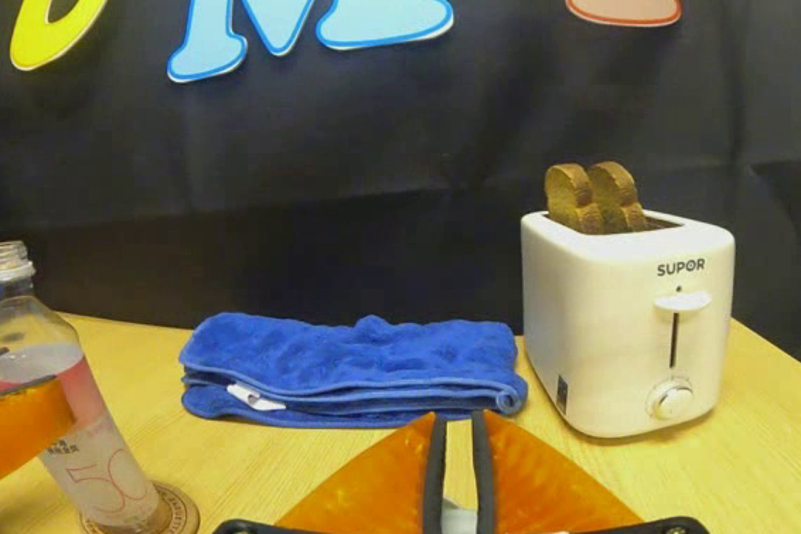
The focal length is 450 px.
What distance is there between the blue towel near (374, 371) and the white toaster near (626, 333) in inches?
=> 8.3
